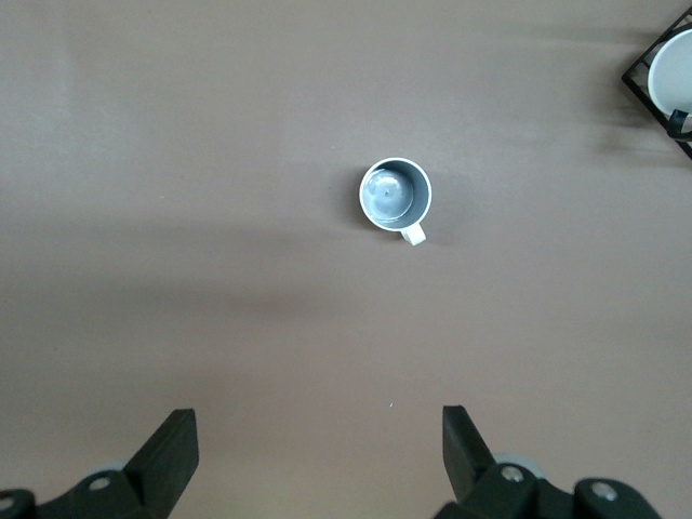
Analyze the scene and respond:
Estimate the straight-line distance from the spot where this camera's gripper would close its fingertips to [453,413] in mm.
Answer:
52

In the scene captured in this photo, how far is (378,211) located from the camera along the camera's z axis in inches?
21.87

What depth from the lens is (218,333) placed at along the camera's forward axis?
59.8cm

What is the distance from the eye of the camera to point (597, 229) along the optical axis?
1.885 feet

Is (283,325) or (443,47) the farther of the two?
(283,325)

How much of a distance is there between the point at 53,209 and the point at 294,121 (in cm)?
35.0

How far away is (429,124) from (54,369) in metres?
0.636

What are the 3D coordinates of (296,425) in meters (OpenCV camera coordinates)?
(-0.078, 0.246, 0.624)

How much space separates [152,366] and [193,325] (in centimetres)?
8.8

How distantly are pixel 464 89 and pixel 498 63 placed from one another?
2.13 inches

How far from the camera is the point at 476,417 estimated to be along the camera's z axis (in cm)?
62.4

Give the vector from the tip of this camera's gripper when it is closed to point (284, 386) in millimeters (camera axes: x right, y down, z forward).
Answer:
(-83, 124, 449)

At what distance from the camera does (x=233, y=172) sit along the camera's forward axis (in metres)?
0.558

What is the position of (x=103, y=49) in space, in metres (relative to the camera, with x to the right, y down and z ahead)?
(-0.313, -0.271, 0.529)

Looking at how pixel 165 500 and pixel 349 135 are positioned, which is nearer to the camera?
pixel 165 500

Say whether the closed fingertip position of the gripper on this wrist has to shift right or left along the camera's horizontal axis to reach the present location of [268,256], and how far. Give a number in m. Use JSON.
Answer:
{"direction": "left", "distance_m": 0.100}

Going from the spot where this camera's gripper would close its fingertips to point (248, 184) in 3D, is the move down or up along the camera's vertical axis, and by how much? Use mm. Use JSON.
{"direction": "up", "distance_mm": 163}

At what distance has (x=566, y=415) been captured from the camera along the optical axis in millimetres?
624

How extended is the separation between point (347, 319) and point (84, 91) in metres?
0.460

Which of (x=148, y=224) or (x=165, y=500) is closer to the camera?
(x=165, y=500)

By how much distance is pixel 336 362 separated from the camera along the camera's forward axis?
607mm

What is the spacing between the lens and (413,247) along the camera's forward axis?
57.8 centimetres

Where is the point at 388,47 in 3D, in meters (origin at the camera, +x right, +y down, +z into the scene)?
(0.051, -0.273, 0.531)

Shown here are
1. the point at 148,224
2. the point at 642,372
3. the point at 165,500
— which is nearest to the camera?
the point at 165,500

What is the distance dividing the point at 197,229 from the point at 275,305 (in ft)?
0.489

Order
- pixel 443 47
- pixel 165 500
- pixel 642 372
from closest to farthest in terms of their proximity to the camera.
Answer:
pixel 165 500
pixel 443 47
pixel 642 372

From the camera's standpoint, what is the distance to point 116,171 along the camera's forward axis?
1.825 feet
